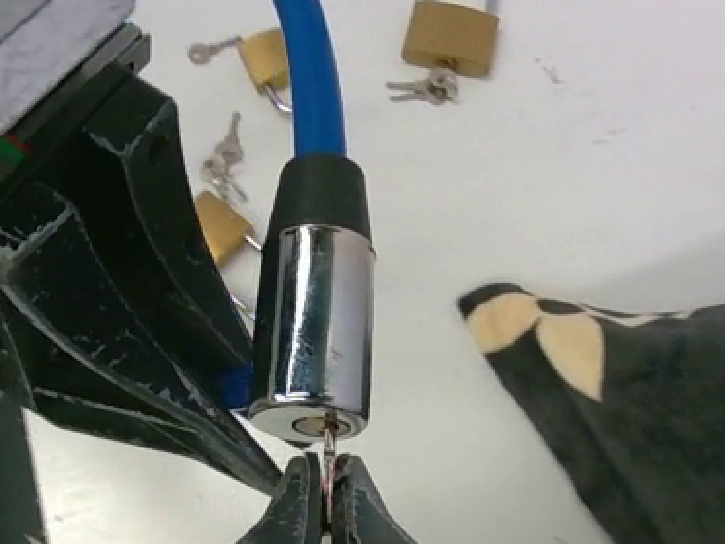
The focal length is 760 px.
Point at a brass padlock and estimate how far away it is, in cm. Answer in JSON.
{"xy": [449, 36], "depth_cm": 57.3}
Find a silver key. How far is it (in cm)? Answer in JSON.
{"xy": [203, 51], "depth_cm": 58.1}
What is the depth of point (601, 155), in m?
0.562
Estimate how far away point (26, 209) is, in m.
0.151
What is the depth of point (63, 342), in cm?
17.0
